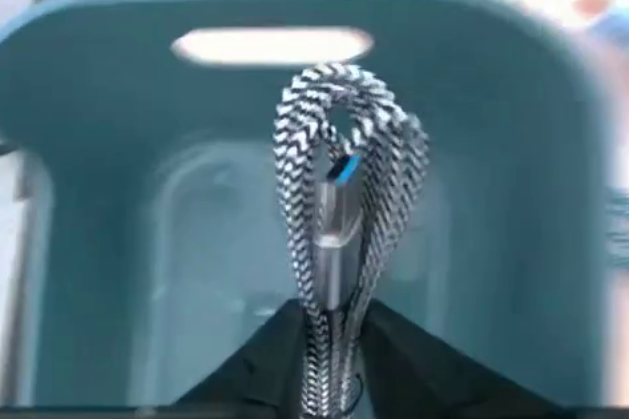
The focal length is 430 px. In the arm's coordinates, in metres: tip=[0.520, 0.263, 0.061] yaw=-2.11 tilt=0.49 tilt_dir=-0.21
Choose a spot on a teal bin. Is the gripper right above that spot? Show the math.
Teal bin: pixel (61, 262)
Where the gripper would land: (329, 313)
Error right in the picture ≈ -0.085 m
Error up in the picture ≈ 0.015 m
Picture right, in the arm's axes = (cos(yaw), sin(yaw)) = (cos(-2.11), sin(-2.11)) = (-0.513, -0.858)
Picture up, in the arm's axes = (-sin(yaw), cos(yaw)) = (0.858, -0.513)
Move = error right * picture right + error up * picture up = -0.085 * (-0.513, -0.858) + 0.015 * (0.858, -0.513) = (0.056, 0.065) m
Goal = tip + move = (0.520, 0.263) + (0.056, 0.065) = (0.576, 0.328) m
Distance to move = sqrt(0.056^2 + 0.065^2) = 0.086 m
Lined up (within 0.02 m)? 0.086 >= 0.02, so no
